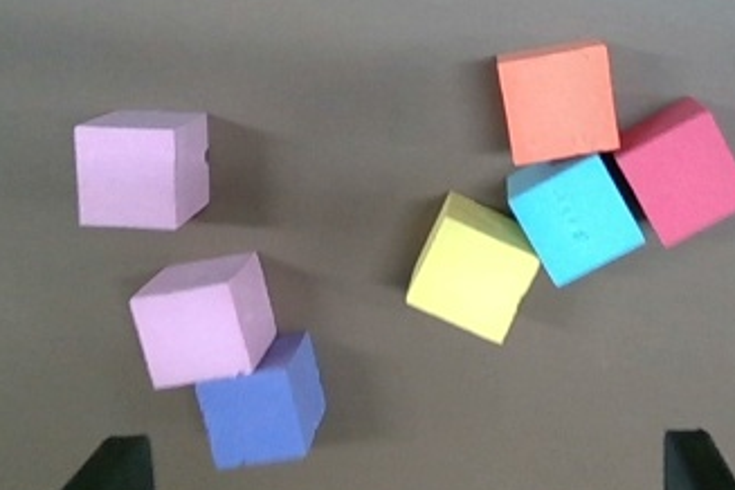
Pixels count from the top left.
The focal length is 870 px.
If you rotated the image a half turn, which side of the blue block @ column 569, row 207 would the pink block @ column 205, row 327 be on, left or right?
right

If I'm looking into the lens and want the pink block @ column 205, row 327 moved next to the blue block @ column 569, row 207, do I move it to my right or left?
left

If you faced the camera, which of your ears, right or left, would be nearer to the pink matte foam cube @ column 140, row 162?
right

